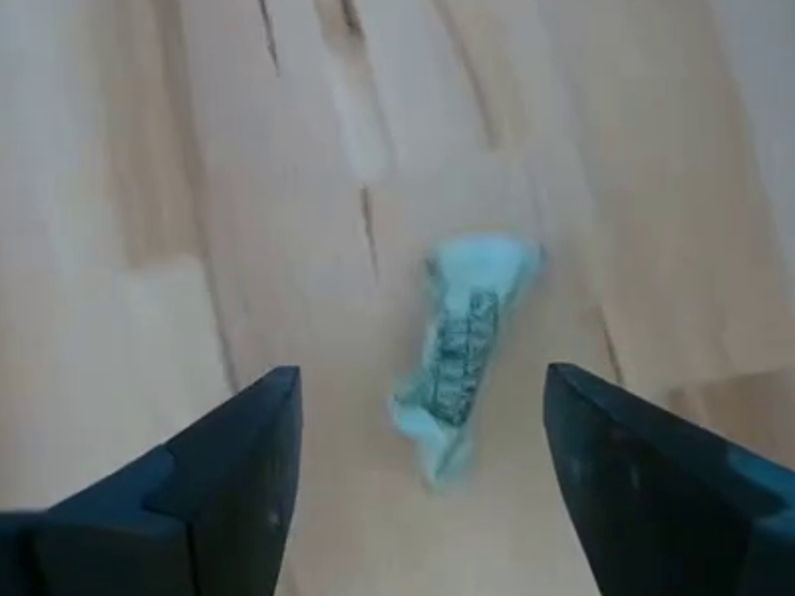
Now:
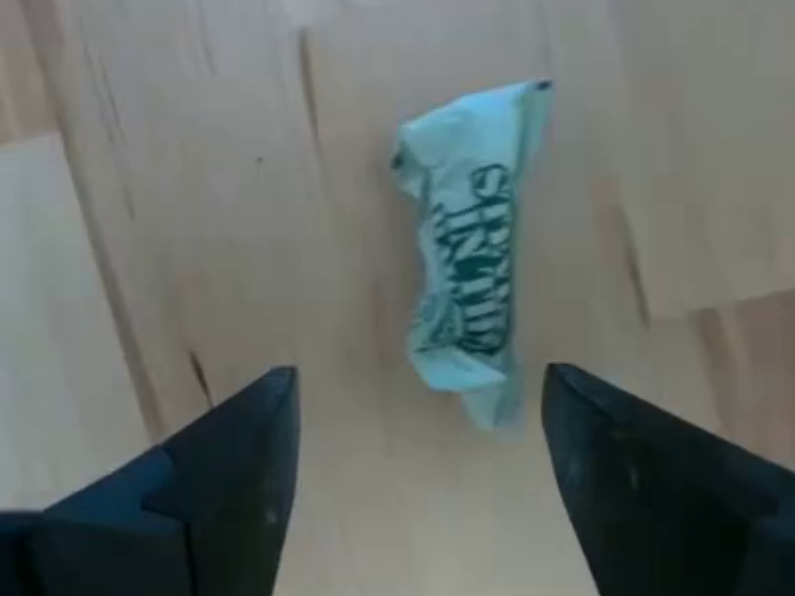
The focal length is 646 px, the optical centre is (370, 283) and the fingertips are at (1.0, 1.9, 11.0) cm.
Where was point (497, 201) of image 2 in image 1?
[481, 320]
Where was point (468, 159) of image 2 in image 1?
[471, 284]
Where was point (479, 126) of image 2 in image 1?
[481, 261]
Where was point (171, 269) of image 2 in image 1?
[272, 356]
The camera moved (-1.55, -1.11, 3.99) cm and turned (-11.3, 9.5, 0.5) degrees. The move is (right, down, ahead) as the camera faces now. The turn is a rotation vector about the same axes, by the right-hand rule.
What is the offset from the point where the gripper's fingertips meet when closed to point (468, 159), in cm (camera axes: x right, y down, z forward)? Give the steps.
In image 1: (471, 284)
Lens distortion: small
Corrected for the turn = (471, 284) rotated by (11.3, -9.5, -0.5) degrees = (363, 155)
Disparity in x = 363 − 468 = -105 px
Pixels from centre = 363 − 370 = -7 px
Depth = (focal length × move right − pixels from centre × move ahead) ÷ disparity = (646 × (-1.55) − (-7) × 3.99) ÷ (-105) = (-1001.3 − (-27.93)) ÷ (-105) = -973.37 ÷ (-105) = 9.3 cm
Right of the camera = (x − centre x) × depth ÷ focal length = (468 − 370) × 9.3 ÷ 646 = 1.4 cm
Down from the camera = (y − centre y) × depth ÷ focal length = (159 − 283) × 9.3 ÷ 646 = -1.8 cm
Offset = (right, down, depth) − fingertips = (1.4, -1.8, 9.3) − (1.0, 1.9, 11.0) = (0.4, -3.7, -1.7) cm
Between the fingers? no
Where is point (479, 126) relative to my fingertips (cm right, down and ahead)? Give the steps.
In image 1: (481, 261)
Lens distortion: small
Corrected for the turn = (481, 261) rotated by (11.3, -9.5, -0.5) degrees = (373, 131)
Disparity in x = 373 − 479 = -106 px
Pixels from centre = 373 − 370 = 3 px
Depth = (focal length × move right − pixels from centre × move ahead) ÷ disparity = (646 × (-1.55) − 3 × 3.99) ÷ (-106) = (-1001.3 − 11.97) ÷ (-106) = -1013.27 ÷ (-106) = 9.6 cm
Right of the camera = (x − centre x) × depth ÷ focal length = (479 − 370) × 9.6 ÷ 646 = 1.6 cm
Down from the camera = (y − centre y) × depth ÷ focal length = (126 − 283) × 9.6 ÷ 646 = -2.3 cm
Offset = (right, down, depth) − fingertips = (1.6, -2.3, 9.6) − (1.0, 1.9, 11.0) = (0.6, -4.2, -1.4) cm
Between the fingers? no
